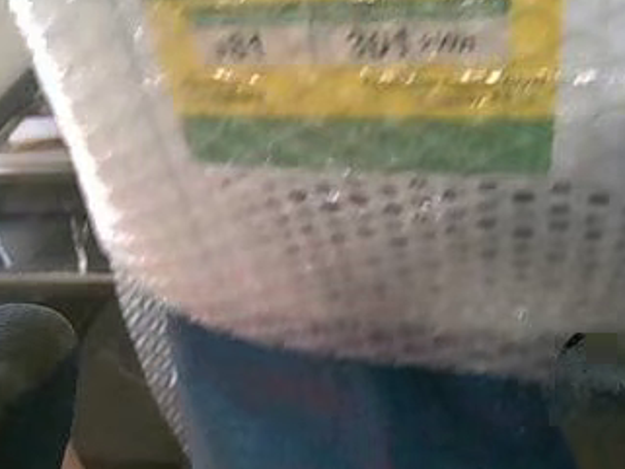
Input: In the actual world, the surface at <314, 45> is how far from the surface at <594, 67>? Roughly is fine.
Output: The distance is about 52 mm.
Input: How far is the surface at <314, 45> from me, looking through this camera? Roughly is fine.
Output: Its depth is about 159 mm.
Input: Compute the depth difference, the surface at <333, 178> minus the surface at <18, 335>. Roughly is fine.
Output: Something like 98 mm.
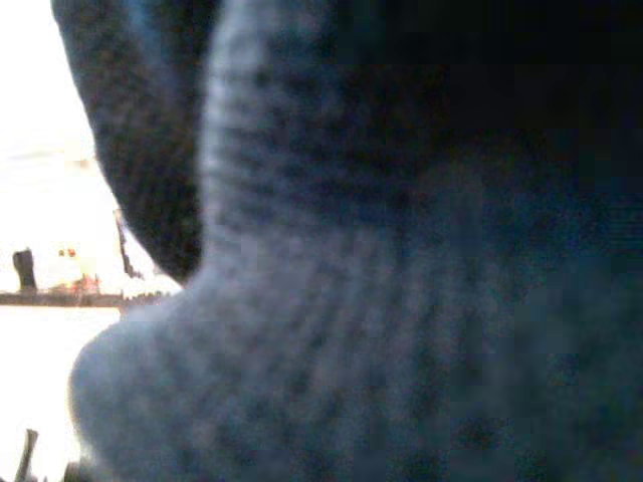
Input: In the actual world, the surface at <570, 72> is how far from the surface at <345, 181>? Roughly is fine.
Output: The distance is about 52 mm.
Input: How far is the surface at <402, 365> from me, looking through this camera? Roughly is fine.
Output: Its depth is about 78 mm.
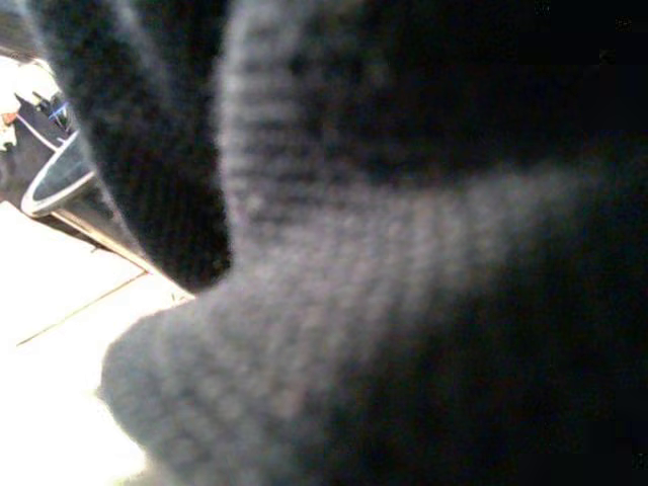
Input: In the actual world, the surface at <442, 242> is how far from the surface at <144, 451>? Roughly is fine.
Output: The distance is about 63 mm.
Input: How far is the surface at <408, 419> from me, looking through this camera? Roughly is fine.
Output: Its depth is about 70 mm.
